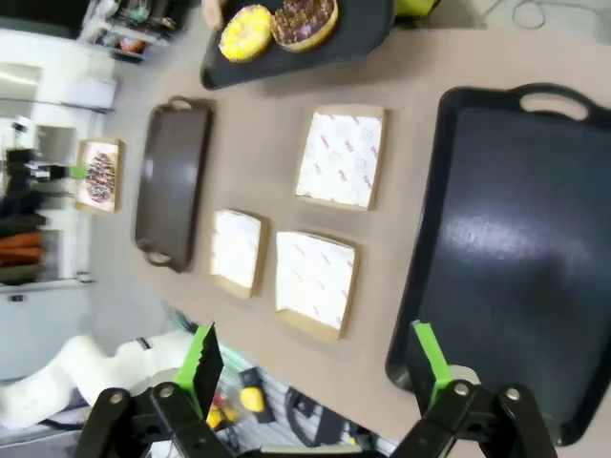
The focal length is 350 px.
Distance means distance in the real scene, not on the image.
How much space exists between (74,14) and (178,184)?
11.725ft

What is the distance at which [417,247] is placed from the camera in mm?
406

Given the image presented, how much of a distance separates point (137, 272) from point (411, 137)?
829 mm

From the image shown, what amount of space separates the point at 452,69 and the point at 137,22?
2.696 meters

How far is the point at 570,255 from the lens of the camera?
0.310 meters

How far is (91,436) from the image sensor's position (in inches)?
2.67

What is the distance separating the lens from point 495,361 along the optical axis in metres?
0.365

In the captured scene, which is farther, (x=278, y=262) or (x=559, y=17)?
(x=278, y=262)

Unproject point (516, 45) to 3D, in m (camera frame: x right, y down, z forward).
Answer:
(0.267, -0.242, 0.333)

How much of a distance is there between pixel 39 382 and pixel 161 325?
76.88 inches

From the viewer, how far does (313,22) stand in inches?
15.14

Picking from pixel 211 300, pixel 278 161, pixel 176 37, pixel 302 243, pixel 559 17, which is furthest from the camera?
pixel 176 37

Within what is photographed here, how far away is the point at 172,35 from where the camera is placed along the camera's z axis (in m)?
2.377

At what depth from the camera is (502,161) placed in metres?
0.358

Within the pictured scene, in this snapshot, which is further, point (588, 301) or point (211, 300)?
point (211, 300)

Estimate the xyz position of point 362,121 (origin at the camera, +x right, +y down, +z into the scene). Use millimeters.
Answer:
(81, -166, 477)

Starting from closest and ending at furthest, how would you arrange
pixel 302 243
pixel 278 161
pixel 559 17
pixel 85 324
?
pixel 559 17 < pixel 302 243 < pixel 278 161 < pixel 85 324

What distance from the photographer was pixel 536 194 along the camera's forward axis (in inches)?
13.18

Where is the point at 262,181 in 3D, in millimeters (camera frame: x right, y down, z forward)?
(-78, -97, 603)

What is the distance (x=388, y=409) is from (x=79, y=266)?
13.161 ft

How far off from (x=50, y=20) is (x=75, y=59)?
1.922 feet

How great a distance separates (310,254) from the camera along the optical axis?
517 millimetres

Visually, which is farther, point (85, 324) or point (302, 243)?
point (85, 324)
